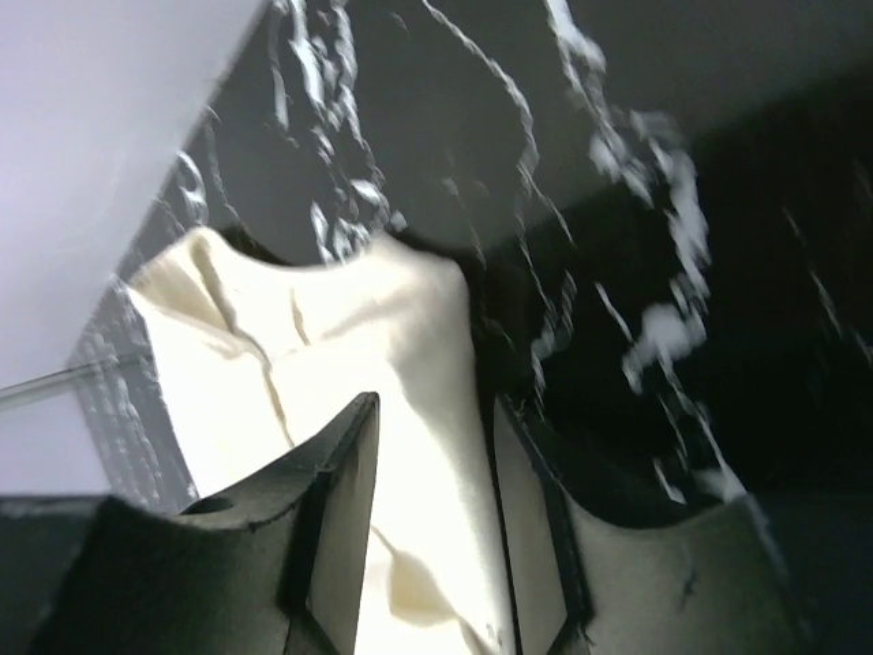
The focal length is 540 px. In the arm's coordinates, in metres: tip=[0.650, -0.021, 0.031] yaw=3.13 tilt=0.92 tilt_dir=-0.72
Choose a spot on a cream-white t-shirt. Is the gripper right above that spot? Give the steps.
Cream-white t-shirt: at (265, 348)
Going straight down, the gripper lands at: (457, 392)
Error right in the picture ≈ -0.122 m
Error up in the picture ≈ -0.017 m, after correcting for the viewing angle (in raw pixels, the point is above the landing spot)
Picture right, in the arm's axes = (cos(yaw), sin(yaw)) = (cos(3.13), sin(3.13)) = (-1.000, 0.012)
Picture up, in the arm's axes = (-sin(yaw), cos(yaw)) = (-0.012, -1.000)
Move = error right × picture right + error up × picture up = -0.122 × (-1.000, 0.012) + (-0.017) × (-0.012, -1.000) = (0.122, 0.016) m
Target = tip + move = (0.650, -0.021) + (0.122, 0.016) = (0.772, -0.005) m
Distance to move = √(0.122² + 0.016²) = 0.123 m
Lined up (within 0.02 m)? 0.123 ≥ 0.02, so no
